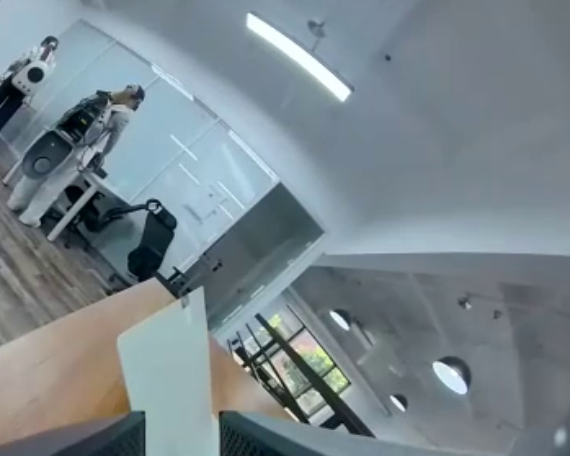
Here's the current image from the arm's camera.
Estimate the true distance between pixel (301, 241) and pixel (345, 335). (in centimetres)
~359.4 centimetres

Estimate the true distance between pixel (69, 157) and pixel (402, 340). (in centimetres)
~703.0 centimetres

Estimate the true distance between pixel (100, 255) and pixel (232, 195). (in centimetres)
~183.1 centimetres

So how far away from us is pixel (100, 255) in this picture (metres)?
~2.378 metres

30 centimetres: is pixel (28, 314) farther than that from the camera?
Yep

